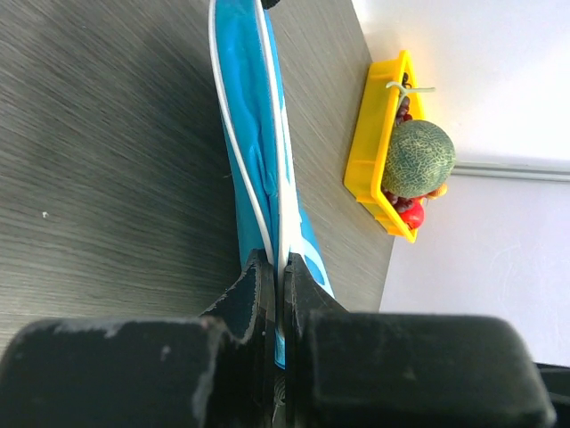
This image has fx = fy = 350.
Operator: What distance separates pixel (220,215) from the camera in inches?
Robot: 12.3
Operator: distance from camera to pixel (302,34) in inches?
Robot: 15.4
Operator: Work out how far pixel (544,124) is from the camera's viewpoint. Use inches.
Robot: 26.8
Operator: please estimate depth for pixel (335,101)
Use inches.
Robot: 19.1
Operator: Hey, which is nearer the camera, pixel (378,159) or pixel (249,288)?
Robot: pixel (249,288)
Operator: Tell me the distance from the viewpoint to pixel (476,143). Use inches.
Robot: 31.6
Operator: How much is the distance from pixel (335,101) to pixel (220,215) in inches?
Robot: 10.5
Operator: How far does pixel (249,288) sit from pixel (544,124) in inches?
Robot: 31.7
